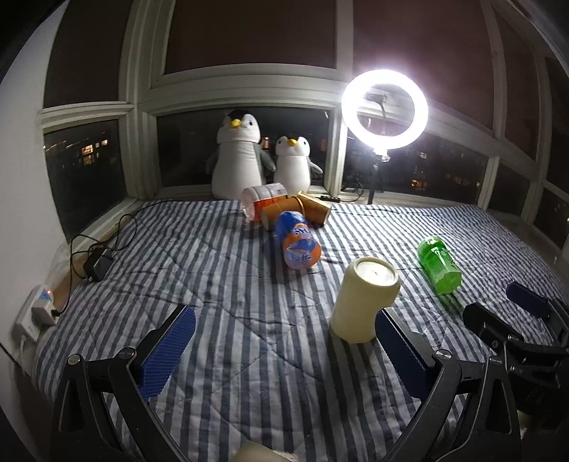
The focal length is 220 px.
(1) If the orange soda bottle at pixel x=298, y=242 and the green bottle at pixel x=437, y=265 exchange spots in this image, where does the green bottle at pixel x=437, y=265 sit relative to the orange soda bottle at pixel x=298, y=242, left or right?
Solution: Left.
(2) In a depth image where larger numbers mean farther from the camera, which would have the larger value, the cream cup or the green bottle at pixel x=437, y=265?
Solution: The green bottle.
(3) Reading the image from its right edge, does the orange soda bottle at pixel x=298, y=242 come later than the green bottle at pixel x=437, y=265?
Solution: Yes.
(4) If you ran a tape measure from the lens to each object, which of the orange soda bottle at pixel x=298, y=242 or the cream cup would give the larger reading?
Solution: The orange soda bottle.
